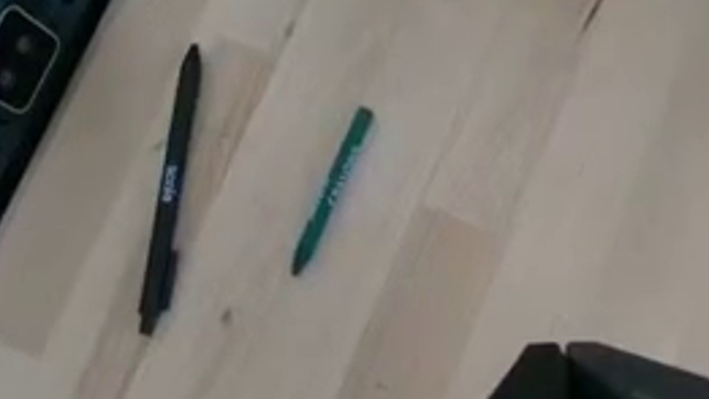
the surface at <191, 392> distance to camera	0.44 m
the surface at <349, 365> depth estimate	0.43 m
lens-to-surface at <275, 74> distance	0.46 m
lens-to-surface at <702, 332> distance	0.40 m
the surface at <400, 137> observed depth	0.44 m
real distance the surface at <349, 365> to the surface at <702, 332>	0.17 m
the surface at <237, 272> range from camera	0.45 m
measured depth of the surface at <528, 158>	0.43 m
